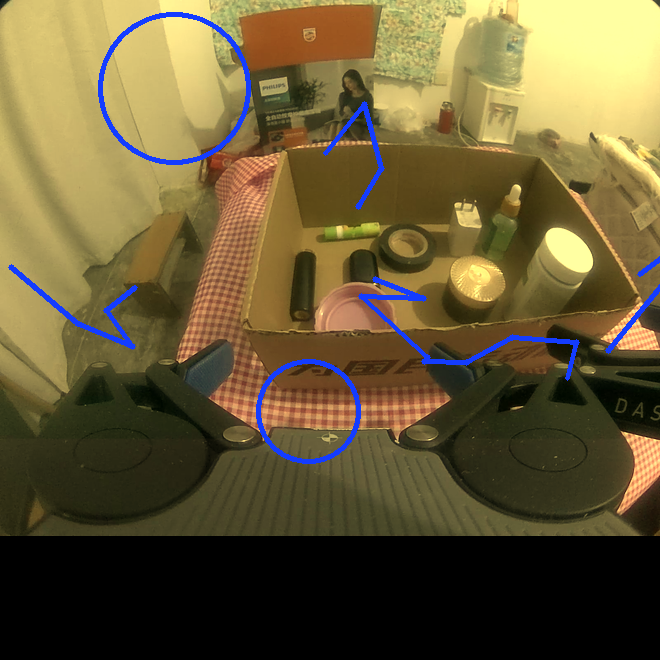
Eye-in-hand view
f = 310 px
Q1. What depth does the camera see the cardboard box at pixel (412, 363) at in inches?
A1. 7.5 inches

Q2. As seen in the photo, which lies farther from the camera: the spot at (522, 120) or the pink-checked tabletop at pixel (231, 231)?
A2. The spot at (522, 120)

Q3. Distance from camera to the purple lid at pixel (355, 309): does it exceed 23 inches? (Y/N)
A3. N

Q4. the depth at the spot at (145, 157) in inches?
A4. 43.4 inches

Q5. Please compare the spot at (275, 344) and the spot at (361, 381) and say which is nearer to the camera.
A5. The spot at (275, 344)

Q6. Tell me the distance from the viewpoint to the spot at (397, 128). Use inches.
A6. 58.8 inches

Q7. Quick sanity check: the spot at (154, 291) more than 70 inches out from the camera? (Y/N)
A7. N

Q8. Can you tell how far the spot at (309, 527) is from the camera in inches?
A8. 1.4 inches

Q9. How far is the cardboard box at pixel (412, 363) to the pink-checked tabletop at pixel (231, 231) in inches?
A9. 10.4 inches

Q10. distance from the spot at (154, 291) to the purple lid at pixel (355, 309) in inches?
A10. 26.1 inches

